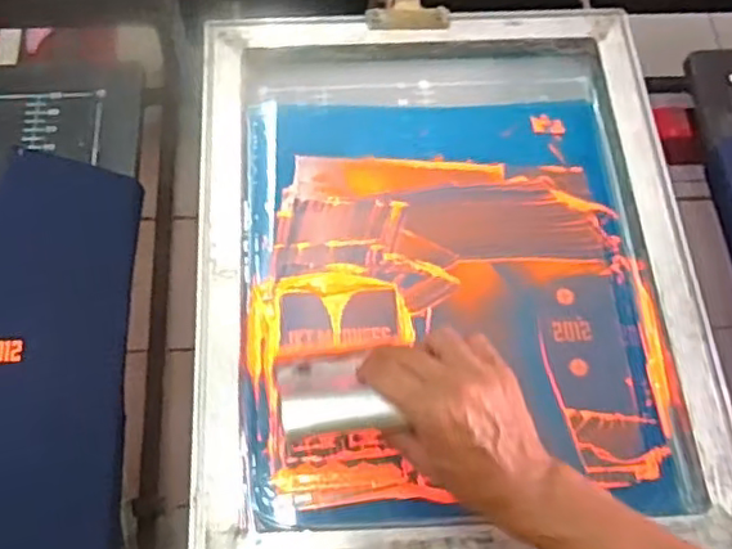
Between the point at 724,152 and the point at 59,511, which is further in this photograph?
the point at 724,152

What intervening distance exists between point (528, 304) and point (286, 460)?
9.58 inches

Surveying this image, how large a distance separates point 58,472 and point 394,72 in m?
0.474

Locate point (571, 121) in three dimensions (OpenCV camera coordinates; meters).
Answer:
(0.194, -0.146, 0.727)

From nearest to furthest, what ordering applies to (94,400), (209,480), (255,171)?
1. (209,480)
2. (94,400)
3. (255,171)

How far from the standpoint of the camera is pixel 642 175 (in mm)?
680

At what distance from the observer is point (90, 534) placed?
589 millimetres

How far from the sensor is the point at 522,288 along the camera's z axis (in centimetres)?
65.8

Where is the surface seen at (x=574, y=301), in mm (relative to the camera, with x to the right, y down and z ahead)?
(177, 23, 658)

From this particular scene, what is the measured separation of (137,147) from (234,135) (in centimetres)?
10.1

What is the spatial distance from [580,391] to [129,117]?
0.480 meters

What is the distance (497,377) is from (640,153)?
0.308 m

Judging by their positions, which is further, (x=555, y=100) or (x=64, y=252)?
(x=555, y=100)

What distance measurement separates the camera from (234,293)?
24.47 inches

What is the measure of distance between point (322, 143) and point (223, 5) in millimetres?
190

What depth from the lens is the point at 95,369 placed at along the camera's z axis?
2.028 ft

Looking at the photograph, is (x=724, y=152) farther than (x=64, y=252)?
Yes

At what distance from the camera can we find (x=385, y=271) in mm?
655

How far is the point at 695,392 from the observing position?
1.990 feet

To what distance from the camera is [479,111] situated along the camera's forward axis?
2.393 feet

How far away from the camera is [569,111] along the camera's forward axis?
2.397ft

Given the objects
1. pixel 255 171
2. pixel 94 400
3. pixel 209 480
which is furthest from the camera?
pixel 255 171

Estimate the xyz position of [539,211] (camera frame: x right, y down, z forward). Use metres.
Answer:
(0.156, -0.058, 0.693)
